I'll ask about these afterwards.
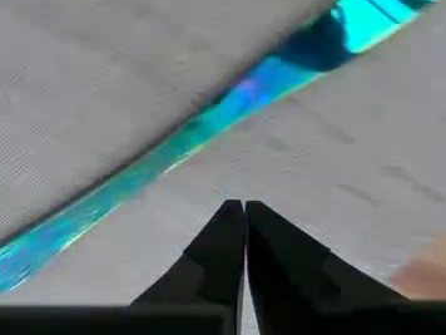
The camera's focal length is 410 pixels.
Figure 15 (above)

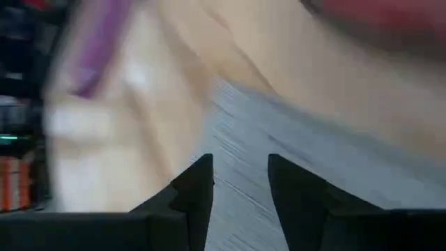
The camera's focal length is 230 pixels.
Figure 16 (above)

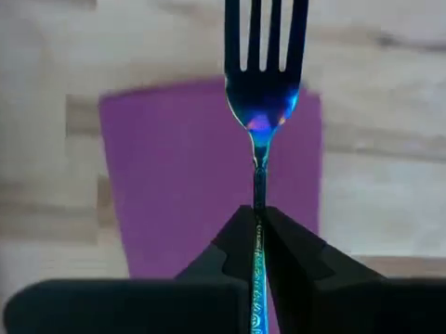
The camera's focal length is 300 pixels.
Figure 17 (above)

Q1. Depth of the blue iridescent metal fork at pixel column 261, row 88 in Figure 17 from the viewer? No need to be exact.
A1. 102 mm

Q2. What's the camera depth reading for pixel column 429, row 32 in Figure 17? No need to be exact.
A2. 193 mm

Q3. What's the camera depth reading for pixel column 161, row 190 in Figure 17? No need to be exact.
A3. 198 mm

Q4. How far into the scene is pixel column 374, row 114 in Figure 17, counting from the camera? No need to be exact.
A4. 202 mm

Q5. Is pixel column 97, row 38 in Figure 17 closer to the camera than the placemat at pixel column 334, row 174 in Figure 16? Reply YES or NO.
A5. NO

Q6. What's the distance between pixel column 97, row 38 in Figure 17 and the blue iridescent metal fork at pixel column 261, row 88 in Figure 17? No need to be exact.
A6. 133 mm

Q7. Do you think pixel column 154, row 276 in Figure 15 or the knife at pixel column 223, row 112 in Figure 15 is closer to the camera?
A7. the knife at pixel column 223, row 112 in Figure 15

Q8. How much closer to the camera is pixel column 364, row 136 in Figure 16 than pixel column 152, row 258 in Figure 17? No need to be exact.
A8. 77 mm

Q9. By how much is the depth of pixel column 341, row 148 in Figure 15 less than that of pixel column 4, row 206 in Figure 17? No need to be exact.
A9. 54 mm

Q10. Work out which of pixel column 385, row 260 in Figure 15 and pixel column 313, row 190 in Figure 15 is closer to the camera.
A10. pixel column 313, row 190 in Figure 15

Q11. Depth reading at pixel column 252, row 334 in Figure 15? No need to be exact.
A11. 200 mm

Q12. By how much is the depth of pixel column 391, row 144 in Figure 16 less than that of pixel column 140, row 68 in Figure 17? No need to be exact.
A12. 67 mm

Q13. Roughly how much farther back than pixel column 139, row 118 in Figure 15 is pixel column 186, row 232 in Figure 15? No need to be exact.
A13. 31 mm

